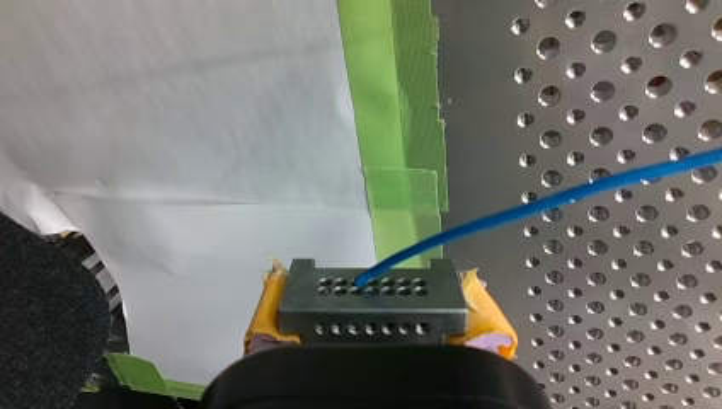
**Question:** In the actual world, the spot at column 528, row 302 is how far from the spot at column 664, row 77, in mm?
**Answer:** 136

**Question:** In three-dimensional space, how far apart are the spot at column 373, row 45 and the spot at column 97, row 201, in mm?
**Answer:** 267

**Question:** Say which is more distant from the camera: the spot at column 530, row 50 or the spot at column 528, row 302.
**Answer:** spot at column 528, row 302

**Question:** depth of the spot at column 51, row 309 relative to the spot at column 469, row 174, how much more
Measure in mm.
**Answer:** 163

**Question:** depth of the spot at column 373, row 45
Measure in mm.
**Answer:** 226

